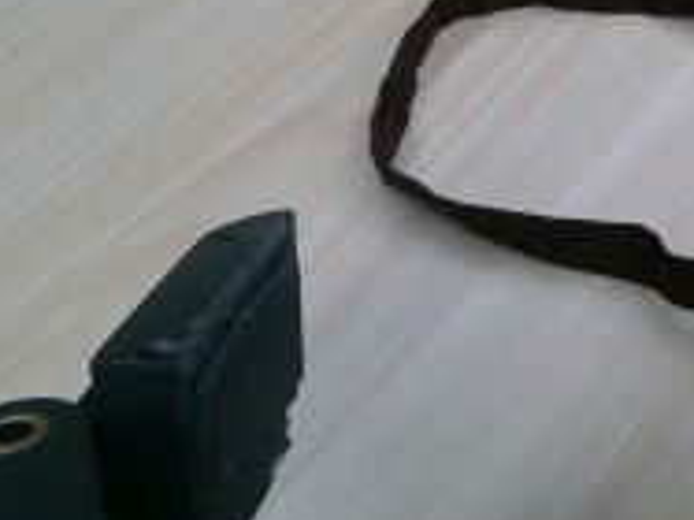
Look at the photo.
1. How far apart, point to point, are the surface at [321, 406] and the surface at [347, 276]?
30 mm
2. Which is nearer in depth, the surface at [321, 406] or the surface at [90, 232]?
the surface at [321, 406]
3. Checking: how far is the surface at [662, 440] from my camera right now?
147 mm
